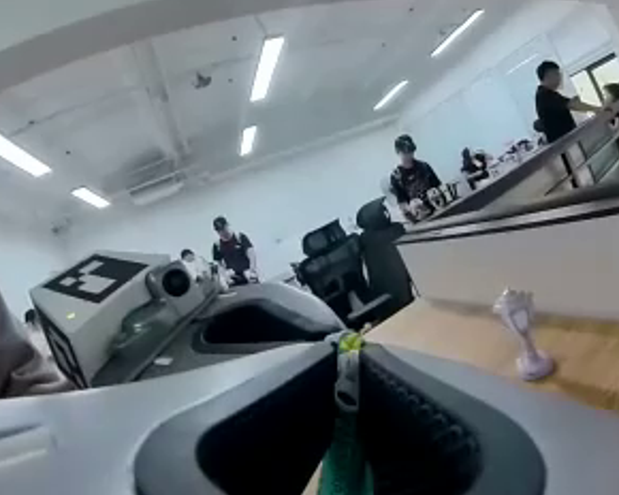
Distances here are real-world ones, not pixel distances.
How far from point column 502, row 308 is point column 252, row 33?
4.08 m
How far from point column 383, row 24 is point column 88, row 99?
4.24 m
How far from point column 278, row 257 is point column 109, row 214?
3.24 m
At what distance from the camera does point column 88, row 99 appear?
3.14 m
